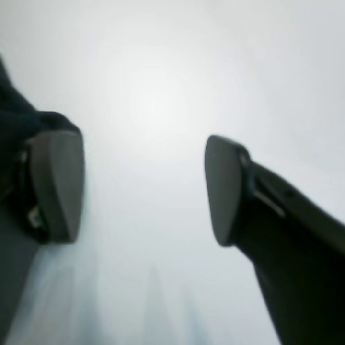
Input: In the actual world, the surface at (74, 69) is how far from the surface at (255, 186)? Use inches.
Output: 8.1
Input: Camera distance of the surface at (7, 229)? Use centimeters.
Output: 6.9
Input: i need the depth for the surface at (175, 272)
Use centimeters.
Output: 18.3
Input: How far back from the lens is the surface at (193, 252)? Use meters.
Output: 0.188
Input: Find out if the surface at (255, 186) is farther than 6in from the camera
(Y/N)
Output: N
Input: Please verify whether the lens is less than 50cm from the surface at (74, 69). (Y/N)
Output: Y
